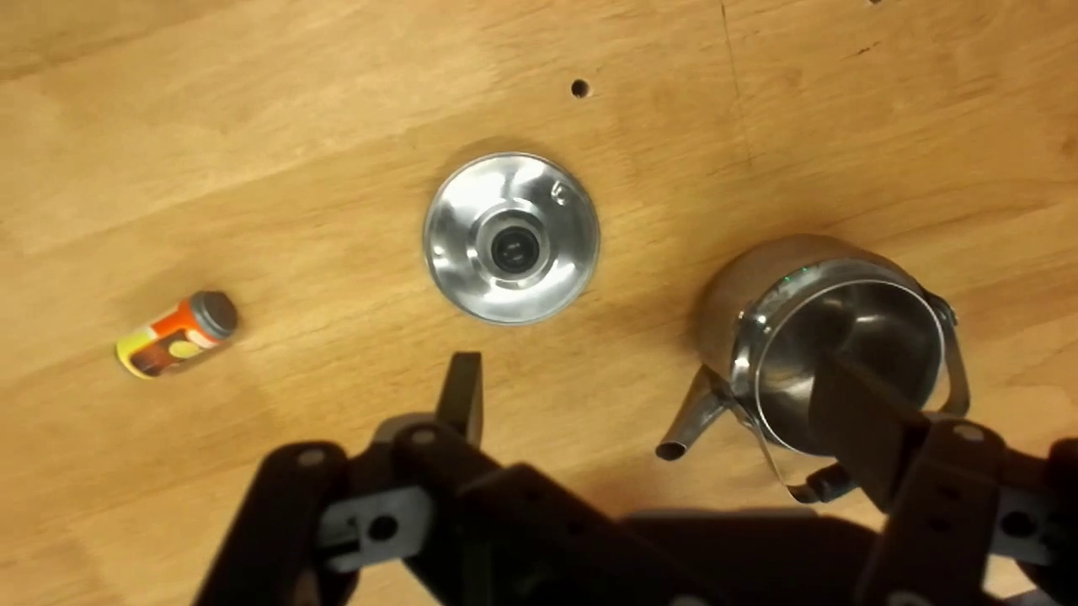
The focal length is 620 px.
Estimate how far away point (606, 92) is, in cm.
32.2
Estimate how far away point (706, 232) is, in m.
0.352
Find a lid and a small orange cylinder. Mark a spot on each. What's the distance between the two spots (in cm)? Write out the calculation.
Lid: at (472, 279), depth ≈ 33.4 cm
Small orange cylinder: at (177, 334), depth ≈ 31.6 cm
Offset in the image plane ≈ 15.2 cm
Depth offset = 33.4 - 31.6 = 1.8 cm
Straight-line distance = sqrt(offset in the image plane^2 + depth offset^2) = sqrt(15.2^2 + 1.8^2) = 15.3 cm
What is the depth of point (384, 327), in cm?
35.4
